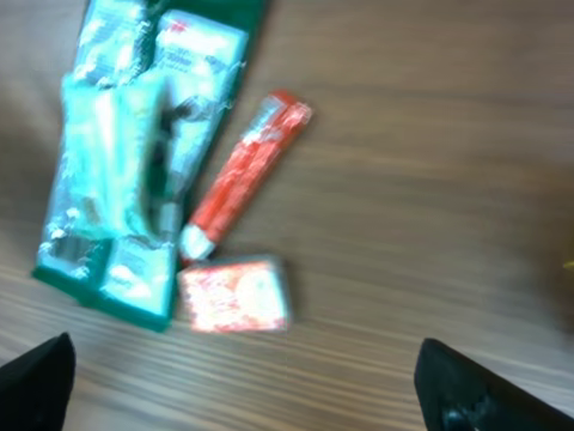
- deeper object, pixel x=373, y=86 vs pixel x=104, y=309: pixel x=104, y=309
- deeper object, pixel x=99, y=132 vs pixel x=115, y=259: pixel x=115, y=259
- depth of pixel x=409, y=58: 26.2 centimetres
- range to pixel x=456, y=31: 25.4 centimetres
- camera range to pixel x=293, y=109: 26.9 centimetres
